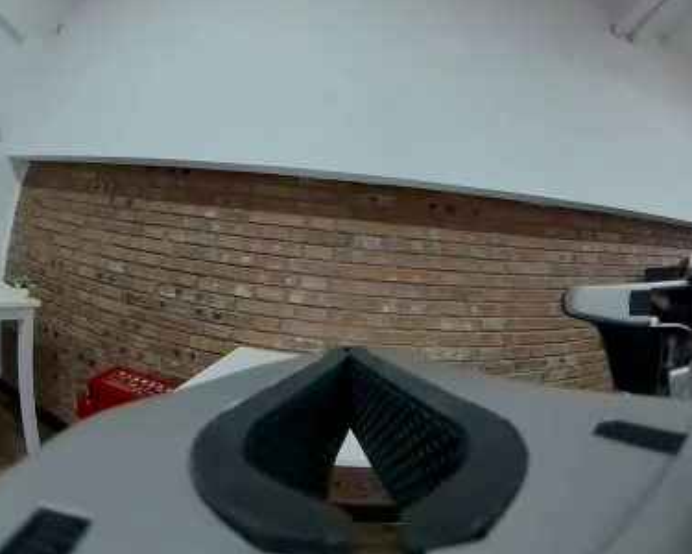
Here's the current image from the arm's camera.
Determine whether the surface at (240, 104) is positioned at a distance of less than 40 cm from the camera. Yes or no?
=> No
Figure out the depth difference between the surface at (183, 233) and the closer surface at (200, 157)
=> 14.1 cm
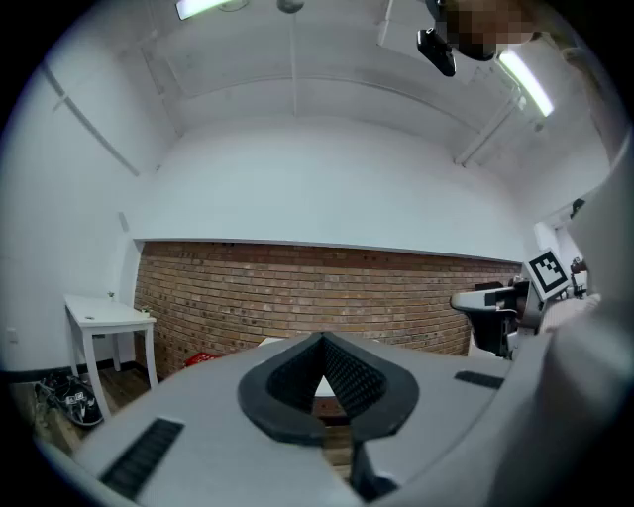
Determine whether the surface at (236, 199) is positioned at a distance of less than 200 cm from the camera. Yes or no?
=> Yes
